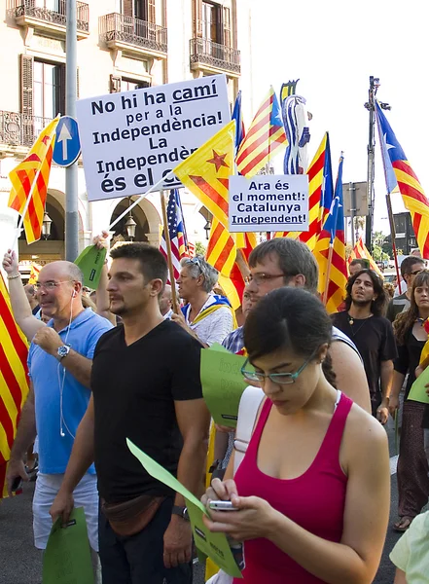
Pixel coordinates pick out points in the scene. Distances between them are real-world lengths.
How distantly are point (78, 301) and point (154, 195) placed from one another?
22153 millimetres

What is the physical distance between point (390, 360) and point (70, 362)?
10.4 feet

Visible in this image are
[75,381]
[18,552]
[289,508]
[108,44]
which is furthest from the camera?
[108,44]

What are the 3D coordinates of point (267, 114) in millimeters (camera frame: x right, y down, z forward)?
(673, -2273, 10156)

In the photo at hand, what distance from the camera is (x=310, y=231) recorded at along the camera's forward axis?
9148mm

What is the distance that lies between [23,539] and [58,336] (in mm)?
2281

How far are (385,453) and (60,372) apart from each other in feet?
7.84

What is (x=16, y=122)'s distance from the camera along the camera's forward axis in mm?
22984

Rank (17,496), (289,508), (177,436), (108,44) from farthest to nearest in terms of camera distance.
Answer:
(108,44)
(17,496)
(177,436)
(289,508)

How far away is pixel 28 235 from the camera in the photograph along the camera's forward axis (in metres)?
7.46

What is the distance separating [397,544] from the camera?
204 centimetres

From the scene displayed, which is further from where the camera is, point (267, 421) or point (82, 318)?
point (82, 318)

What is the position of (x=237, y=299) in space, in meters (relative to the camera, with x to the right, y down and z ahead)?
(0.23, 0.07, 7.76)

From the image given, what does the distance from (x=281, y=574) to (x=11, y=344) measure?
12.5 feet

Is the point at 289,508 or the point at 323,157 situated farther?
the point at 323,157

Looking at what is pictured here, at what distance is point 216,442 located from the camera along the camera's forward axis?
14.0 feet

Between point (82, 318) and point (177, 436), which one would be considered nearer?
point (177, 436)

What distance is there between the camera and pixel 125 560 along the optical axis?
320 centimetres

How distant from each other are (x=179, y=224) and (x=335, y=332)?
7.75 m

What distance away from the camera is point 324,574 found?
6.11ft

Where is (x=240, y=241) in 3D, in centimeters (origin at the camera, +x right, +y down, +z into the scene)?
(28, -54, 855)

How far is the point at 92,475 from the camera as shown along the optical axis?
12.8 ft

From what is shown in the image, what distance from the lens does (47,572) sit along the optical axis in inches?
134
